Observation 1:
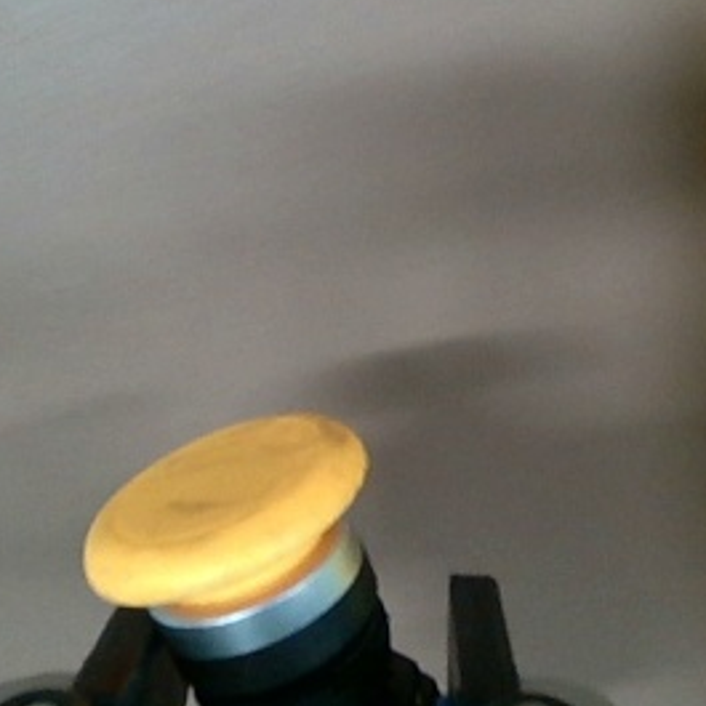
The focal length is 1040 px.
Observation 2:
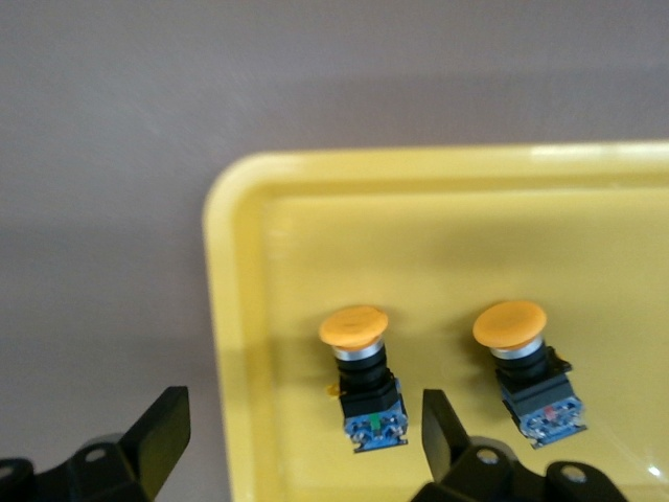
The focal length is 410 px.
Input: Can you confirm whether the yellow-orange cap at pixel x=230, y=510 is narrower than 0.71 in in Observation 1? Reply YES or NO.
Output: NO
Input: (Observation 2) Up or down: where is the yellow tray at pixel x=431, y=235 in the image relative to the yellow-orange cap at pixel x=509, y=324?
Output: up
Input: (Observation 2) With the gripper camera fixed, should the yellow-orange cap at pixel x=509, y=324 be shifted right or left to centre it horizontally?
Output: left
